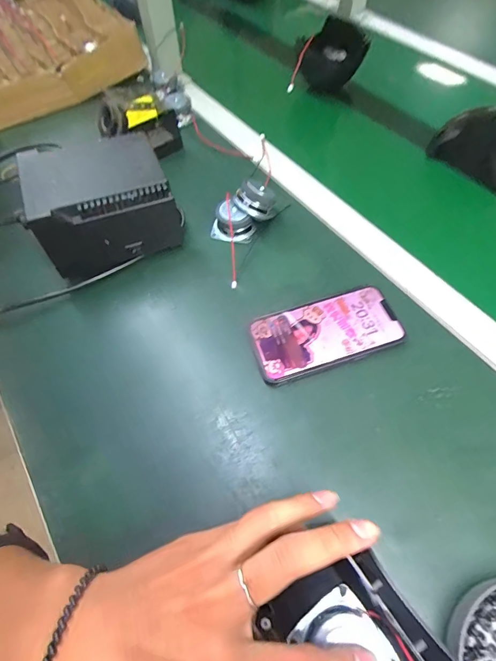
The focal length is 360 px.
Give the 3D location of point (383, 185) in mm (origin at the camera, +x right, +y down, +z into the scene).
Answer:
(314, -335, 836)

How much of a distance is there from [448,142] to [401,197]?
1.218 feet

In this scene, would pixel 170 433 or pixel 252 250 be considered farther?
pixel 252 250

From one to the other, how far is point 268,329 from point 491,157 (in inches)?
15.48

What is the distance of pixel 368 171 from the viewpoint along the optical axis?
32.03 inches

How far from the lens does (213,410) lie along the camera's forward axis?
0.328 metres

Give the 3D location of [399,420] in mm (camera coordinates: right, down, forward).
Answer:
(135, 80, 322)

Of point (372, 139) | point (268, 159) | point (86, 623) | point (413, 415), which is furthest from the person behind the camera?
point (372, 139)

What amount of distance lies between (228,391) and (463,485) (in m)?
0.208

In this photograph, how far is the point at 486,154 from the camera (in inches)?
18.74

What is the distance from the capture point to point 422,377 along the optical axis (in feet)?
1.097

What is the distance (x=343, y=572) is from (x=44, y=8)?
1.054 metres

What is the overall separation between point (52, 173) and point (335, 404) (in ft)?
1.156

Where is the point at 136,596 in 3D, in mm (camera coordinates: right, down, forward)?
(-59, 141, 191)

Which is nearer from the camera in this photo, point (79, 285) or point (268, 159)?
point (79, 285)

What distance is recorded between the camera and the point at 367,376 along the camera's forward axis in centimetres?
33.8

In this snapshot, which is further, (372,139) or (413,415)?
(372,139)

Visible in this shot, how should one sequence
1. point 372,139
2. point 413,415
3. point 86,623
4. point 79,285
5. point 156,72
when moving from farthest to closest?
point 372,139 → point 156,72 → point 79,285 → point 413,415 → point 86,623

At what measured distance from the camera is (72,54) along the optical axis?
572 millimetres

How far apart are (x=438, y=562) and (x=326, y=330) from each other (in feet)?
0.666

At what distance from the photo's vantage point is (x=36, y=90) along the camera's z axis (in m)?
0.587

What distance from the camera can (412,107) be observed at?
2.241 feet

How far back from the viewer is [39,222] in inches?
13.33
